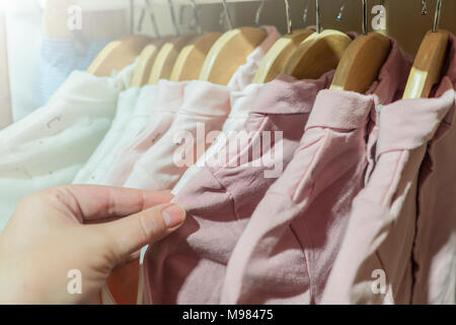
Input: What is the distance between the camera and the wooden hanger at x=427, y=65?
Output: ~73.0 cm
